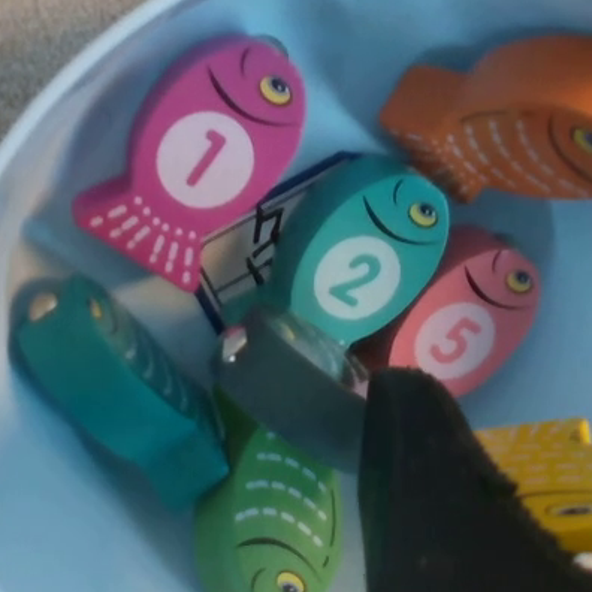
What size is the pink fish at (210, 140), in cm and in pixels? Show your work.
True size ~ 3.8 cm
Edges: (130, 256), (276, 48)
Size in the image = sqrt((276 - 130)**2 + (256 - 48)**2) = 254 px
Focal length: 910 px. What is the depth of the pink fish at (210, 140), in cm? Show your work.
Depth = focal length * true size / size in the image = 910 * 3.8 / 254 = 13.6 cm
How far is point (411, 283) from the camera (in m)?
0.151
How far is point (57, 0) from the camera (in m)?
0.140
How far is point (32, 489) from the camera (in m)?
0.135
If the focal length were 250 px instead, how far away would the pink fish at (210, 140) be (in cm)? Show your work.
Depth = focal length * true size / size in the image = 250 * 3.8 / 254 = 3.7 cm
